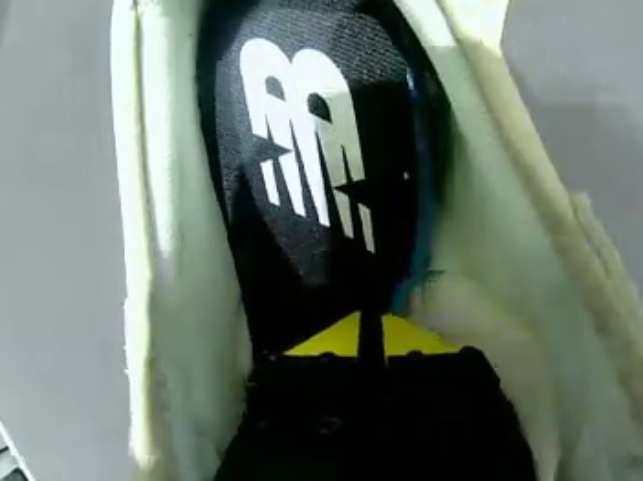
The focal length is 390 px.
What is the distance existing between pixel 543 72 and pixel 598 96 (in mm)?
27

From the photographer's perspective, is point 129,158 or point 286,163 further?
point 286,163

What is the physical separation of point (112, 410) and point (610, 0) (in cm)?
32.8

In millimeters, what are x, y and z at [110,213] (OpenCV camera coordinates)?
(-102, -9, 168)

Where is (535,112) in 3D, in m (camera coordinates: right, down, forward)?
(0.083, -0.048, 0.128)

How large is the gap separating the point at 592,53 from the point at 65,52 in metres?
0.272

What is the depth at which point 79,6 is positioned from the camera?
0.165 metres

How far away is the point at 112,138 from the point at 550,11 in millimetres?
208

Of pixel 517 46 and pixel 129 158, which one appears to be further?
pixel 517 46

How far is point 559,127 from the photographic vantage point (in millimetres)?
126

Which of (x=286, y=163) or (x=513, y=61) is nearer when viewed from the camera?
(x=286, y=163)

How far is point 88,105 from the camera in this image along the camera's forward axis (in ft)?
0.546

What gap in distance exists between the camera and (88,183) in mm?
169

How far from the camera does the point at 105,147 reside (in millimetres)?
165

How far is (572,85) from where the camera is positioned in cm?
12.3

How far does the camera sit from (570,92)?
123 millimetres

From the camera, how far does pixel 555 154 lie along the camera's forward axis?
128mm
